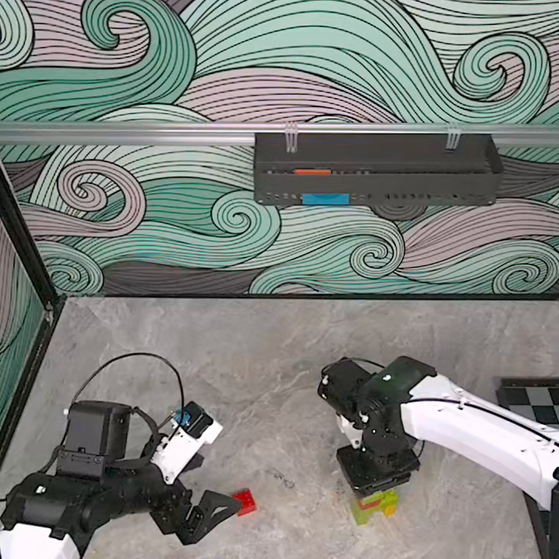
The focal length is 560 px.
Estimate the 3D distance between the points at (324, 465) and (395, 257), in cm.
48.8
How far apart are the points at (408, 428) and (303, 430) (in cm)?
42.1
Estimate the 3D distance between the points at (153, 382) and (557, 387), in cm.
76.0
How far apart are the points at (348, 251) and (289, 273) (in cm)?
13.4
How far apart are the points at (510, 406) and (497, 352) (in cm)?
16.6
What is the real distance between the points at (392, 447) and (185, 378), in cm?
52.3
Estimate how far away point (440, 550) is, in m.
0.885
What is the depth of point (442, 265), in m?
1.219
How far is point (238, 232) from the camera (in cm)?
115.8
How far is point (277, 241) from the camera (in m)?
1.177
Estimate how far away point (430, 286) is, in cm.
126.1
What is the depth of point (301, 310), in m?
1.219
